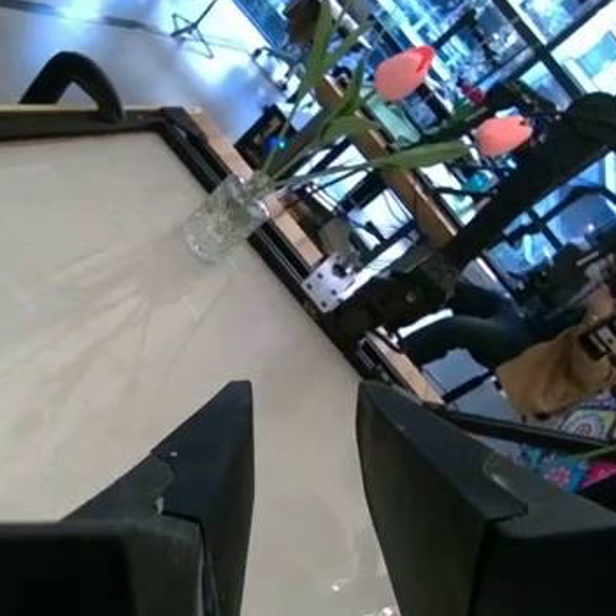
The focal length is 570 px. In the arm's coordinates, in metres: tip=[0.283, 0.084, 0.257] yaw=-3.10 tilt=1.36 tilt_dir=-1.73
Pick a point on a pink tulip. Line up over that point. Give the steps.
Pink tulip: at (401, 71)
Where the gripper would land: left of the picture
Offset right in the picture: about 0.087 m
Offset up in the picture: about 0.357 m
Picture right, in the arm's axes = (cos(yaw), sin(yaw)) = (cos(-3.10), sin(-3.10)) = (-0.999, -0.042)
Picture up, in the arm's axes = (-sin(yaw), cos(yaw)) = (0.042, -0.999)
Move = offset right * picture right + offset up * picture up = 0.087 * (-0.999, -0.042) + 0.357 * (0.042, -0.999) = (-0.072, -0.360) m
New position = tip + move = (0.283, 0.084) + (-0.072, -0.360) = (0.211, -0.276) m
Length of the move = sqrt((-0.072)^2 + (-0.360)^2) = 0.367 m
Lined up before the move (within 0.02 m)? 0.367 >= 0.02, so no
